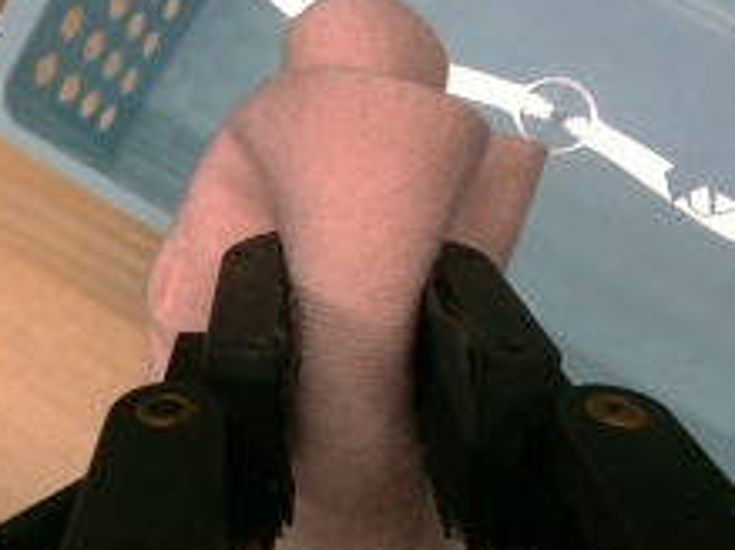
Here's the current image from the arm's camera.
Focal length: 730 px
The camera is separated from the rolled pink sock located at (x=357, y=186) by 9 centimetres.
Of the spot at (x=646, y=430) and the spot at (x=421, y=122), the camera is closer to the spot at (x=646, y=430).
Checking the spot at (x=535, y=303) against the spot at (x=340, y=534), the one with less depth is the spot at (x=340, y=534).
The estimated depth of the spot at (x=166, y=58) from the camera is 26 centimetres.
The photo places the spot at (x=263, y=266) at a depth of 10 centimetres.
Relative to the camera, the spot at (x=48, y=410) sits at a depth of 26 centimetres.
